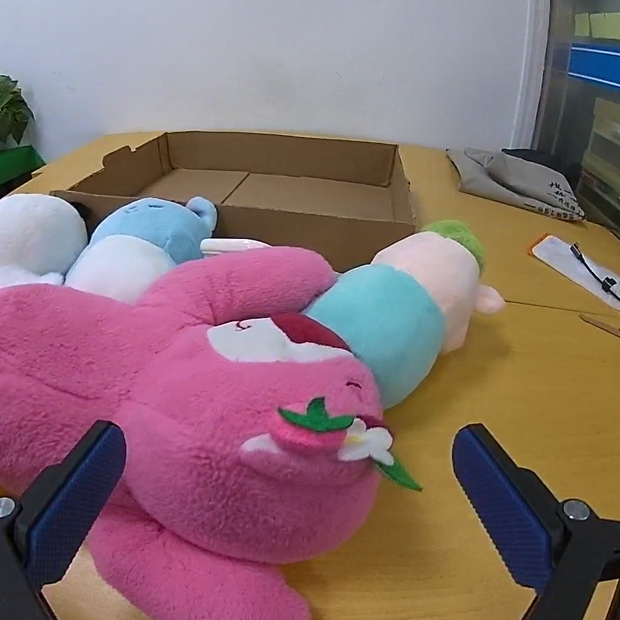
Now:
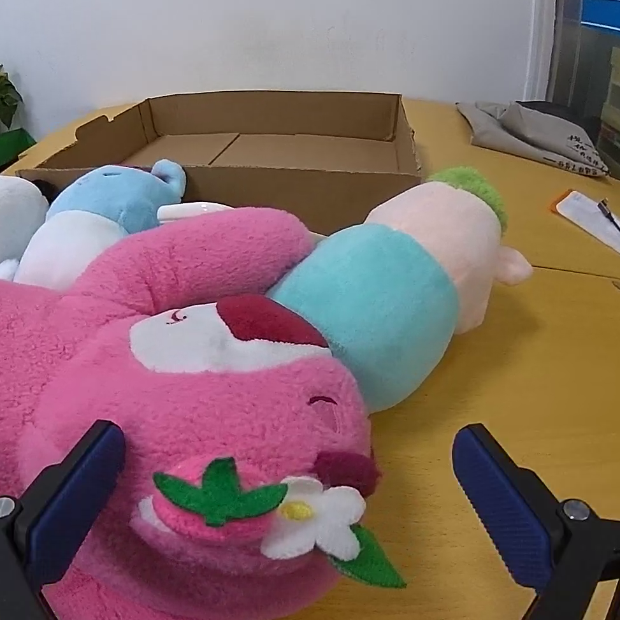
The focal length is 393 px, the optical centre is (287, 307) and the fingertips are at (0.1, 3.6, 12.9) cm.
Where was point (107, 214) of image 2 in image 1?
[155, 241]
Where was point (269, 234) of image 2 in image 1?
[304, 269]
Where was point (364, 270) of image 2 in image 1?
[375, 298]
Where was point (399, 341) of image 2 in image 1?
[399, 354]
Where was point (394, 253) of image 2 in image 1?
[397, 286]
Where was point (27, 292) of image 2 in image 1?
[101, 300]
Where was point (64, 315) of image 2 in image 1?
[147, 320]
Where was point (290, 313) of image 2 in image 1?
[324, 327]
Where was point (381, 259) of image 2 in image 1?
[388, 290]
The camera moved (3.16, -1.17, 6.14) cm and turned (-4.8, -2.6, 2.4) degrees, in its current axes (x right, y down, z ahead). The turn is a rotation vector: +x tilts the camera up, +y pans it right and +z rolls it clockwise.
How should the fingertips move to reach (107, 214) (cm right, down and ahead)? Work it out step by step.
Match in image 1: (155, 241)
Lens distortion: too large to triangulate
Estimated depth: about 24.7 cm
Right of the camera: about -12.5 cm
Down from the camera: about -6.5 cm
From the fingertips = (right, down, depth) - fingertips = (-12.5, -6.5, 24.7) - (0.1, 3.6, 12.9) = (-12.6, -10.1, 11.8) cm
Between the fingers? no
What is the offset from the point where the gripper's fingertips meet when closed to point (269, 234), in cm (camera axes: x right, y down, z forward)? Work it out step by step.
Match in image 1: (304, 269)
Lens distortion: small
With the camera's turn undone = (304, 269) rotated by (4.8, 2.6, -2.4) degrees = (320, 234)
Parallax in x = 320 - 269 = 51 px
Pixels from centre = 320 - 287 = 33 px
Depth = (focal length * move right - pixels from centre * move ahead) / parallax = (393 * 3.16 - 33 * 6.14) / 51 = (1241.88 - 202.62) / 51 = 1039.26 / 51 = 20.4 cm
Right of the camera = (x - centre x) * depth / focal length = (269 - 287) * 20.4 / 393 = -0.9 cm
Down from the camera = (y - centre y) * depth / focal length = (234 - 307) * 20.4 / 393 = -3.8 cm
From the fingertips = (right, down, depth) - fingertips = (-0.9, -3.8, 20.4) - (0.1, 3.6, 12.9) = (-1.0, -7.4, 7.5) cm
Between the fingers? no
